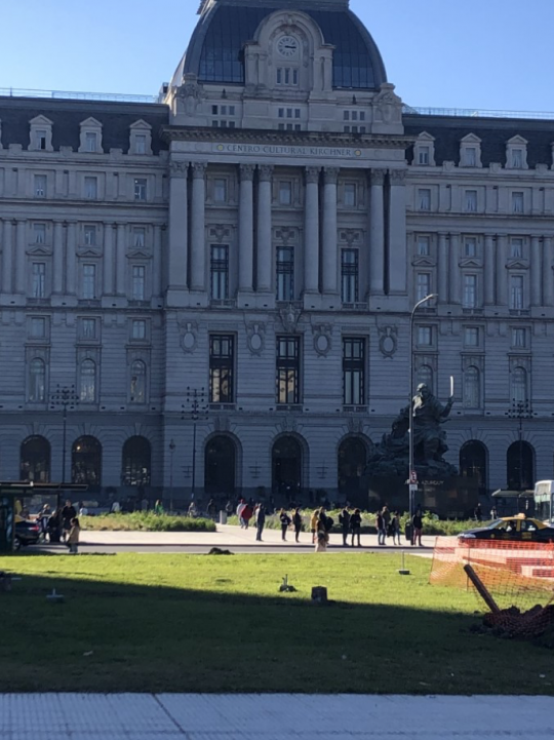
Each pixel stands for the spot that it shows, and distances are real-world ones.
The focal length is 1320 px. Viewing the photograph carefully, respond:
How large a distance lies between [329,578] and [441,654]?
1599cm

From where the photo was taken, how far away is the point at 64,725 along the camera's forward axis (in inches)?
635

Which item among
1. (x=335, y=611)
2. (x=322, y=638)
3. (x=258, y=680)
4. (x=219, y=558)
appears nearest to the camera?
(x=258, y=680)

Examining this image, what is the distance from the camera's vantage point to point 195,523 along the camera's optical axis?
71110mm

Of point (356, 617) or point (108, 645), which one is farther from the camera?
point (356, 617)

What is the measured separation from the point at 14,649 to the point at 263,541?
42.2 metres

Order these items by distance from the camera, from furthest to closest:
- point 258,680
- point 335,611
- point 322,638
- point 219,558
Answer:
point 219,558 > point 335,611 > point 322,638 > point 258,680

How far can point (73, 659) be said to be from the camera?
69.6ft

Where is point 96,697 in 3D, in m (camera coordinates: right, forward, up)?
(-2.46, 18.10, -4.48)

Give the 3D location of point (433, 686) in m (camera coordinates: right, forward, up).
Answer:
(2.33, 19.68, -4.70)

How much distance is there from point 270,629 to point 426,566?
2112cm

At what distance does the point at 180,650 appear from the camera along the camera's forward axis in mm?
22497

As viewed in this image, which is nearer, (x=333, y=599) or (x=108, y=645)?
(x=108, y=645)

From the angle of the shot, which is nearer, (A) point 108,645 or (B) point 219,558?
(A) point 108,645

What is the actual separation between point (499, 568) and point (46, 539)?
90.0ft

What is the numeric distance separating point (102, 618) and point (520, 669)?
29.7 ft

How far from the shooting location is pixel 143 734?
51.8 feet

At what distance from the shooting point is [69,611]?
91.0 feet

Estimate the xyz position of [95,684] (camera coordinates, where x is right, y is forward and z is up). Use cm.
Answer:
(-259, 1893, -450)

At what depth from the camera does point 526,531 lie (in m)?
58.3

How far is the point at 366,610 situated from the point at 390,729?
12908 mm

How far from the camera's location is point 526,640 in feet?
81.0

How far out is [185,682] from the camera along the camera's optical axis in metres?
19.4
